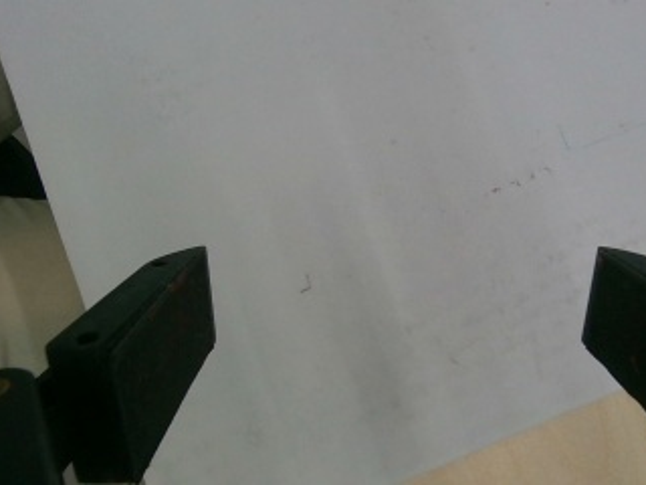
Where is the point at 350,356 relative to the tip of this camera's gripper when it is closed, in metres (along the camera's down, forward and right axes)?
(0.047, 0.094, -0.004)

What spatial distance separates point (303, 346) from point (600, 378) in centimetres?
14.4

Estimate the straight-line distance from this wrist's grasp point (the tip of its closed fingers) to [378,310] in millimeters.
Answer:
99

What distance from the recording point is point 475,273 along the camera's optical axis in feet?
0.682

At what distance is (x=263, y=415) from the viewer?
203 millimetres

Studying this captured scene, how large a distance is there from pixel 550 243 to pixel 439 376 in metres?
0.085

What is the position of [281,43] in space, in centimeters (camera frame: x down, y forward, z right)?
(-9.9, 22.1, -2.0)

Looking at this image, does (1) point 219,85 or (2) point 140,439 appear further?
(1) point 219,85

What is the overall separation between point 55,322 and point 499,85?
0.336 m

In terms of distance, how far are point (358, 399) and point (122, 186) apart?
150mm

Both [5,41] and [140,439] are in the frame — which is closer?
[140,439]

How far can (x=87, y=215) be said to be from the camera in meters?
0.214

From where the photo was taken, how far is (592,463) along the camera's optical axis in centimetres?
19.8

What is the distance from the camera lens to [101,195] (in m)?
0.215

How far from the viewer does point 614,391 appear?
201 mm

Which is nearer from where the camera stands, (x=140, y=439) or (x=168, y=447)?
(x=140, y=439)

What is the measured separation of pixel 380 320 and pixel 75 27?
0.677ft

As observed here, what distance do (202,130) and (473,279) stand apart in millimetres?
150

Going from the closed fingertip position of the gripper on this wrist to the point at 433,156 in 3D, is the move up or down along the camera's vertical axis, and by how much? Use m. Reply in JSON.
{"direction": "up", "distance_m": 0.049}

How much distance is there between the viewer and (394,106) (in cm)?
21.7

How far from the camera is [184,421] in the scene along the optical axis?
0.667ft

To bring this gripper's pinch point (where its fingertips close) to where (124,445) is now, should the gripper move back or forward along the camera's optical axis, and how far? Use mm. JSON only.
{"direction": "back", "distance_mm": 43}

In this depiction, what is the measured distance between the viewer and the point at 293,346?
0.676 ft

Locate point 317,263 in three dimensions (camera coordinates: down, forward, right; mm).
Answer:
(10, 210, -2)

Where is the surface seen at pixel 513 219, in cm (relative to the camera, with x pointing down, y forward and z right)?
(-1.2, 21.0, 9.4)
